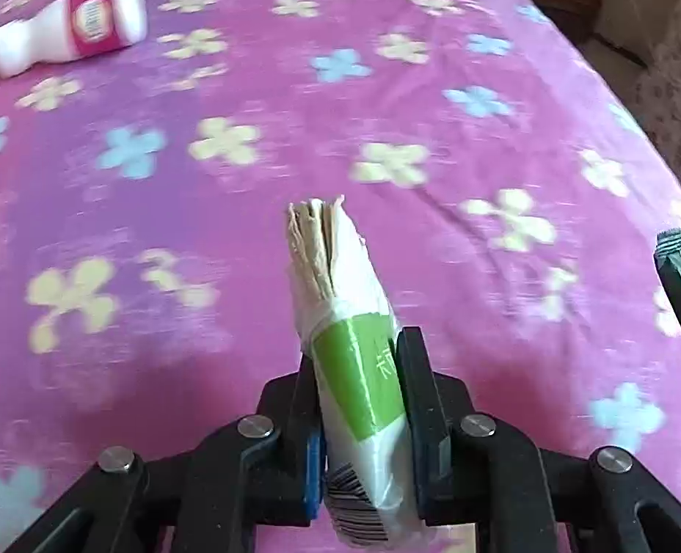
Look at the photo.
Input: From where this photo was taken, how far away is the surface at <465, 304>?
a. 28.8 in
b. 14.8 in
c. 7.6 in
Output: c.
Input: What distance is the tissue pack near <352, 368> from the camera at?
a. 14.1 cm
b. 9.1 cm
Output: b.
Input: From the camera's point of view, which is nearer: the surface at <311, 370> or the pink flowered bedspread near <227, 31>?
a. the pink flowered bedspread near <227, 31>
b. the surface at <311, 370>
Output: b.
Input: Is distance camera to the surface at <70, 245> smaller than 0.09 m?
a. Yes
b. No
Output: b.
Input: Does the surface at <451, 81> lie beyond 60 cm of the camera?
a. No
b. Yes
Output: a.
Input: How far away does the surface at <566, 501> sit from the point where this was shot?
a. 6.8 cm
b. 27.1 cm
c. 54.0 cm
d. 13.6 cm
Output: a.
